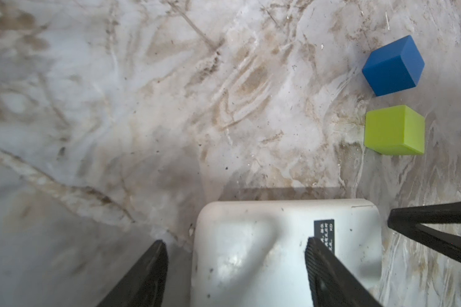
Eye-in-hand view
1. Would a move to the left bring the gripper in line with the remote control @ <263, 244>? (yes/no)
no
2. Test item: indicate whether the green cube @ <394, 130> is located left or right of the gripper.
right
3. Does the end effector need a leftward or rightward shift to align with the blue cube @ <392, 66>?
right
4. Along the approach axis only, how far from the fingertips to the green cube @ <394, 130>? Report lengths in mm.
80 millimeters
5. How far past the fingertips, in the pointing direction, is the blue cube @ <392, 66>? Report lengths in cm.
10.9 centimeters
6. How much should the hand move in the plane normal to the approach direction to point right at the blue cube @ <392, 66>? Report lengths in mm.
129 millimeters to the right, then 58 millimeters up
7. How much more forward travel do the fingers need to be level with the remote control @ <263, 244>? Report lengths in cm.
0.8 centimeters
